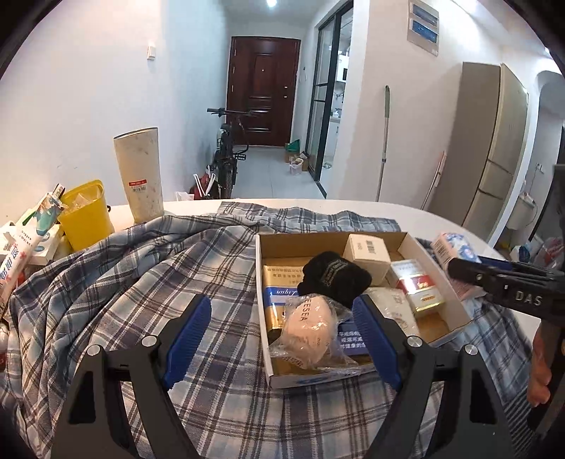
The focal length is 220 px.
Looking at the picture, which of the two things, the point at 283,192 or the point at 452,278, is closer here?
the point at 452,278

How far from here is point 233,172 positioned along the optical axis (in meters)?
1.81

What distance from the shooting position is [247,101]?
3.29 meters

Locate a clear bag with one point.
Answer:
[307,332]

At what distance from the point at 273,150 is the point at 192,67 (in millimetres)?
2413

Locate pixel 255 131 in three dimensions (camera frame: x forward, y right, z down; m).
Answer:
(3.645, -0.492, -1.966)

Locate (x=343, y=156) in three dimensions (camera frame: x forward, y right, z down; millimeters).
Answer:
(1500, 456, -613)

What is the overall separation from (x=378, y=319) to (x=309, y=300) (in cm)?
9.2

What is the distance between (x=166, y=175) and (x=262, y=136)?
9.378 feet

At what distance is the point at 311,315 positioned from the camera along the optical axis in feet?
0.52

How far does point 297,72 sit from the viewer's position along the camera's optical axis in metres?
3.02

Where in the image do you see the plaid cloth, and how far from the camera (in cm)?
(141,282), 21.1 cm

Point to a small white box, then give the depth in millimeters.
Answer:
(367, 251), 253 millimeters

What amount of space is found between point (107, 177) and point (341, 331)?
37.38 inches

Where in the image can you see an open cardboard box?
(456, 293)

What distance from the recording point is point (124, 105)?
2.083 ft

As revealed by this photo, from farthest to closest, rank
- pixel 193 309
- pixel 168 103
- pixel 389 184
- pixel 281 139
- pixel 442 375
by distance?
pixel 281 139, pixel 389 184, pixel 168 103, pixel 193 309, pixel 442 375

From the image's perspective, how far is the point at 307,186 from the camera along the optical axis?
2.44 meters

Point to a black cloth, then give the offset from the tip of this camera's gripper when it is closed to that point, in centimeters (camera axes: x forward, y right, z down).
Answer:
[332,279], offset (6.4, 4.7, 0.3)

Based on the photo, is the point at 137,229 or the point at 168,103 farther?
the point at 168,103

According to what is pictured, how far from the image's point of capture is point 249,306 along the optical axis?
0.23 meters

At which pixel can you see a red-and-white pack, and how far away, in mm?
(417, 286), 234 mm

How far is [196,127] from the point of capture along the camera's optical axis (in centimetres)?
181.3
